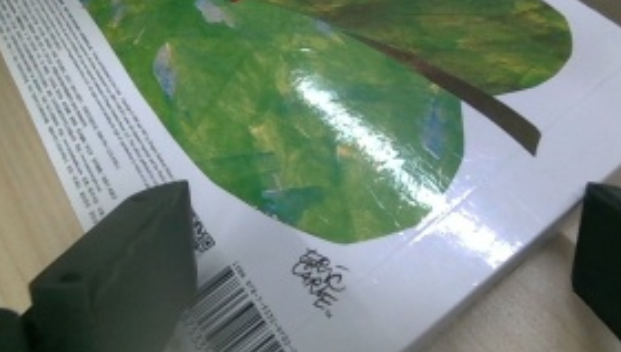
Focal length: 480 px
I'd like to know the distance between pixel (562, 191) and pixel (347, 246). In centimetres, please. Format: JSON
=> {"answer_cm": 4.1}
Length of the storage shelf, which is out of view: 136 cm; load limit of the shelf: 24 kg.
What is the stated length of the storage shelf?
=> 136 cm
What distance separates pixel (238, 324) from the camera (centimetres)? Format: JSON
=> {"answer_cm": 8.8}
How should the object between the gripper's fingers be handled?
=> It should be gripped gently but securely by its closed edges, so that the cover is not bent or scratched.
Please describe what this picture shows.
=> The picture shows the back cover of a white book with green painted leaves, a brown stem, a barcode and a handwritten-style name, lying on a light wooden surface between two dark gripper fingers.
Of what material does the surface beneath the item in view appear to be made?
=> Light-coloured wood
How far is pixel (471, 149) away from the book near (316, 78) (centimetres)? Format: JSON
=> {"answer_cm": 3.7}
I'd like the distance from the camera to the book near (316, 78). In centimetres, please. Format: JSON
=> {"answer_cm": 10.6}
